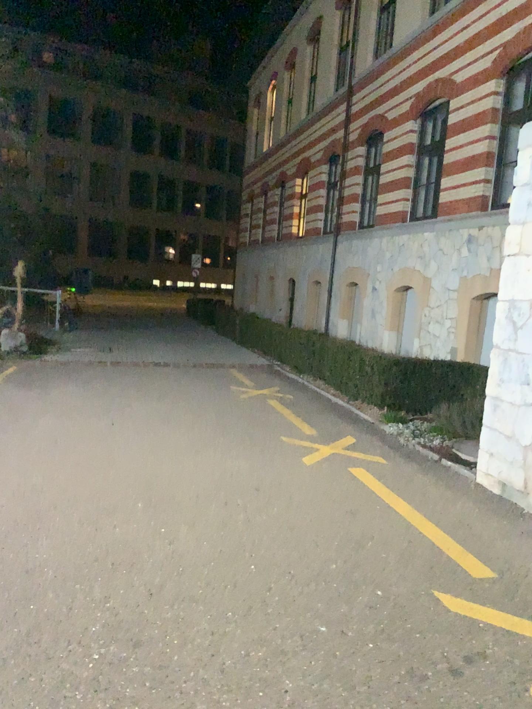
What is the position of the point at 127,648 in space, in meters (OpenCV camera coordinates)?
(-0.59, 1.30, 2.55)

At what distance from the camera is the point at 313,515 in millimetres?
4180

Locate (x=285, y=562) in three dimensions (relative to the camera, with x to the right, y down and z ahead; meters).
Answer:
(0.12, 1.25, 3.41)

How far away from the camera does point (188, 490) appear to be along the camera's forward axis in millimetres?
4551

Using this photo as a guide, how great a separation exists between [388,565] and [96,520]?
1.86 metres

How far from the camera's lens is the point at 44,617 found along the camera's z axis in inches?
107

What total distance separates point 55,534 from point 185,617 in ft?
4.05

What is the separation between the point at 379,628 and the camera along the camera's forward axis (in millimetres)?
2768

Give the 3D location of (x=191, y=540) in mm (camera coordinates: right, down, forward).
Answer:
(-456, 1195, 3646)

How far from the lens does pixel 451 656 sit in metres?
2.58

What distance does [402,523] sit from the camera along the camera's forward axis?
4.09m

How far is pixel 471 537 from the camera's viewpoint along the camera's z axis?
12.8 feet

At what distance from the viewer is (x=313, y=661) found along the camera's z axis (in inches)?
99.3

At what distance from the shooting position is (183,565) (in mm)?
3312
